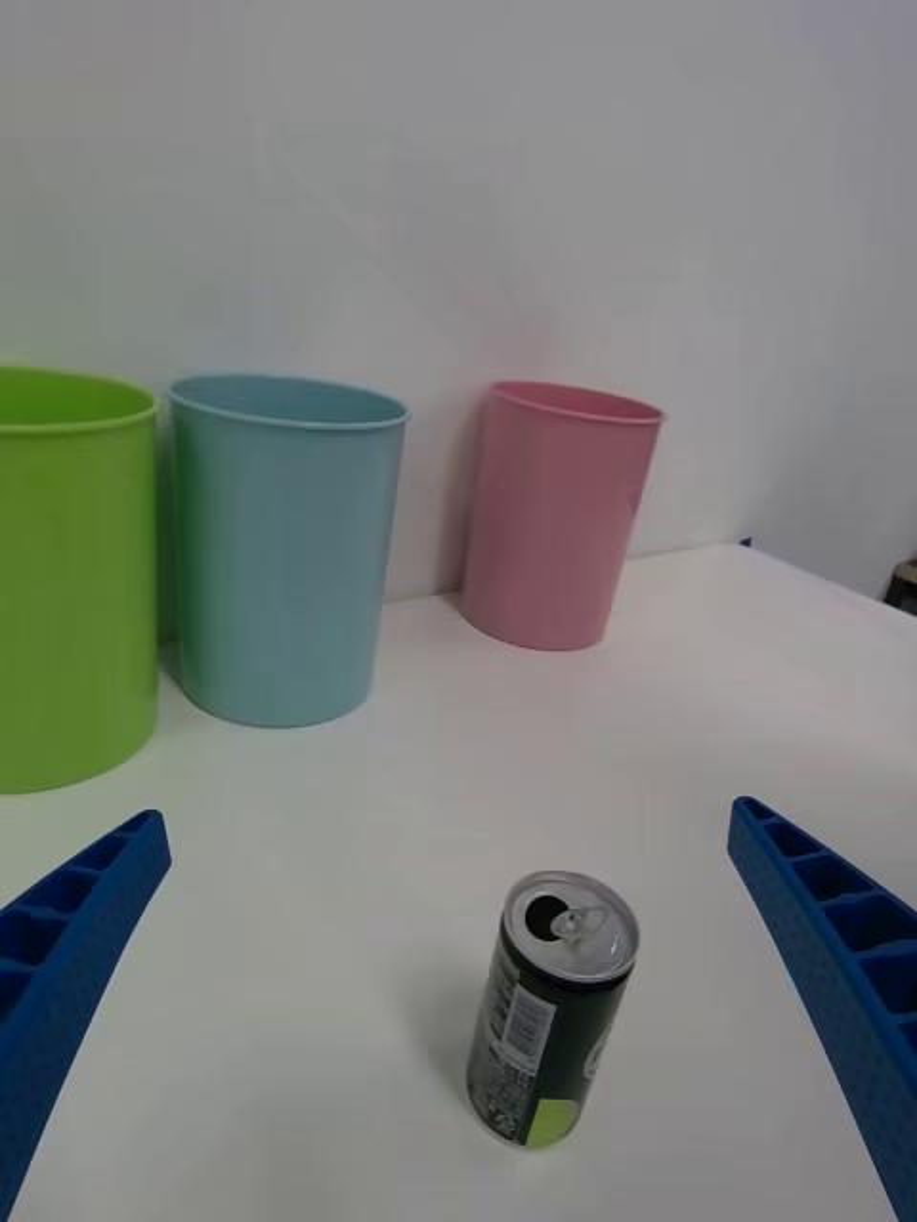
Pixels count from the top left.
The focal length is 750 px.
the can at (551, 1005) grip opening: 0.050 m
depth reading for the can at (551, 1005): 0.269 m
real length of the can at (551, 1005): 0.114 m
